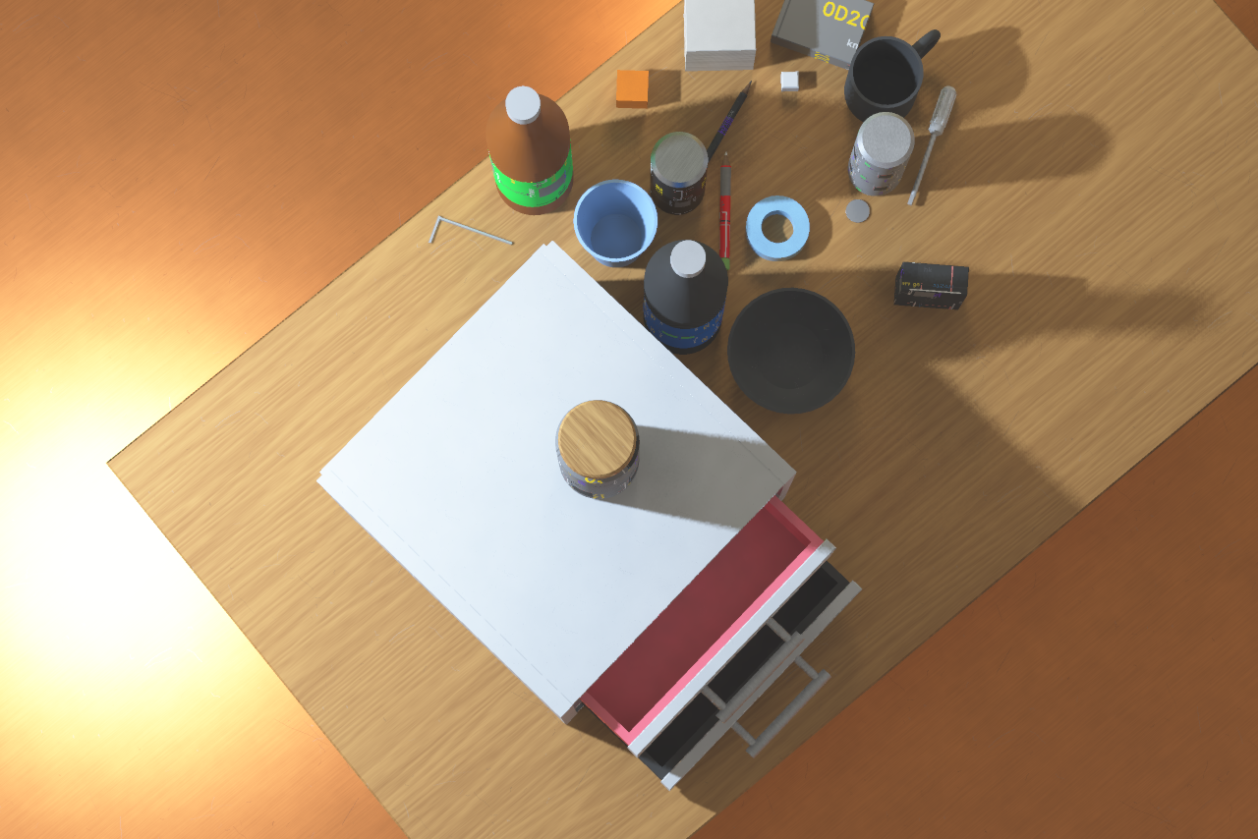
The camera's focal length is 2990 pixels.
Between the cube at [632, 88] and the point at [704, 167], how far is it? 0.16 m
What depth does the camera see the pencil at [727, 122] at? 2.89 m
What's the depth to the cube at [632, 88]? 2.87 m
Compute the depth of the screwdriver at [935, 131] in camera coordinates. 2.88 m
Would you say the box at [823, 28] lies more than 2 m from where the camera is? Write 1 for yes and 0 for no. 1
